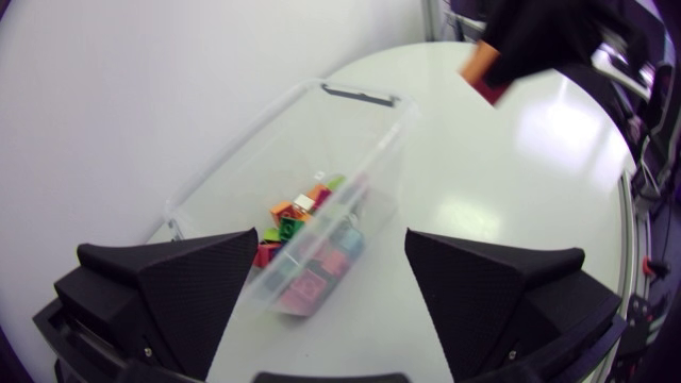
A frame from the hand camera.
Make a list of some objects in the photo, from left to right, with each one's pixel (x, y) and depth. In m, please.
green toy brick: [271, 234]; 0.347 m
blue toy brick: [287, 267]; 0.160 m
green toy brick: [288, 228]; 0.331 m
red toy brick: [292, 302]; 0.223 m
white toy brick: [303, 203]; 0.373 m
red toy brick: [308, 284]; 0.229 m
clear plastic bin: [319, 132]; 0.385 m
blue toy brick: [351, 242]; 0.268 m

